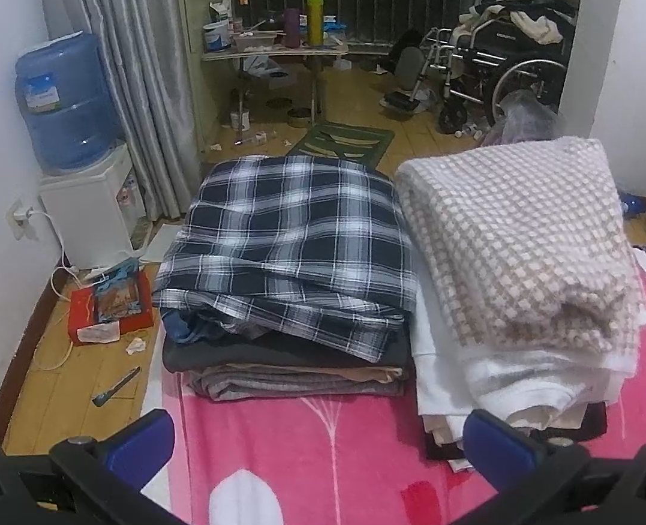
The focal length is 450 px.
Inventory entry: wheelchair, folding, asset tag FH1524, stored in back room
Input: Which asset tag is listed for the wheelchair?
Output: Asset tag FH1524
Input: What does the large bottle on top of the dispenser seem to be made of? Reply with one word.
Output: Plastic
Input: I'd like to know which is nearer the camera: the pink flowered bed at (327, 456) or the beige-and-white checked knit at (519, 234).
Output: The beige-and-white checked knit.
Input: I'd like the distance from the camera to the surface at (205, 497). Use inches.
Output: 14.7in.
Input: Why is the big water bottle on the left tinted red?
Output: The big water bottle on the left is blue, not red.
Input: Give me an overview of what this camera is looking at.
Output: Two stacks of folded clothes sit side by side on a pink patterned cover, with gripper fingers reaching in from the bottom corners. Behind them is a cluttered room with a wooden floor, a table holding various items, a wheelchair and a long curtain. A water dispenser stands against the wall on the left.
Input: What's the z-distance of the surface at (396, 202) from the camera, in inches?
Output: 18.4in.
